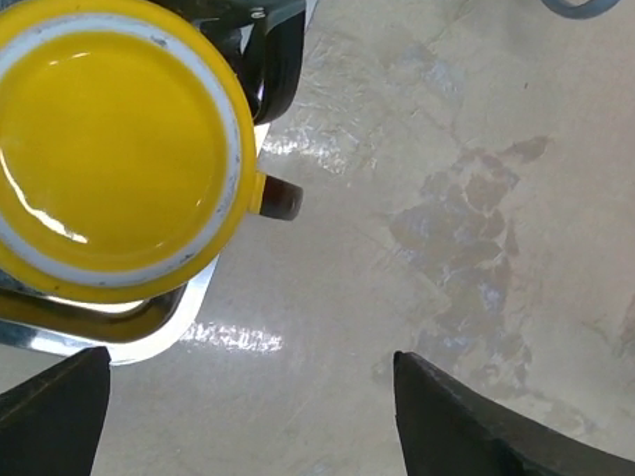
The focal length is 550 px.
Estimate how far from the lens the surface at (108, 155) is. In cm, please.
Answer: Depth: 13.8 centimetres.
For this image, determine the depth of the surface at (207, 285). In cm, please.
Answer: The camera is 25.1 centimetres from the surface at (207, 285).
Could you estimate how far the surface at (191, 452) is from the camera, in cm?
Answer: I'd say 26.4 centimetres.
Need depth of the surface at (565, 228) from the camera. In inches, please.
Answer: Estimated at 14.1 inches.
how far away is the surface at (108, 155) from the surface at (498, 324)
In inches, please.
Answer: ~10.9 inches
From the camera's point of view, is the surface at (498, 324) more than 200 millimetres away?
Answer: Yes.
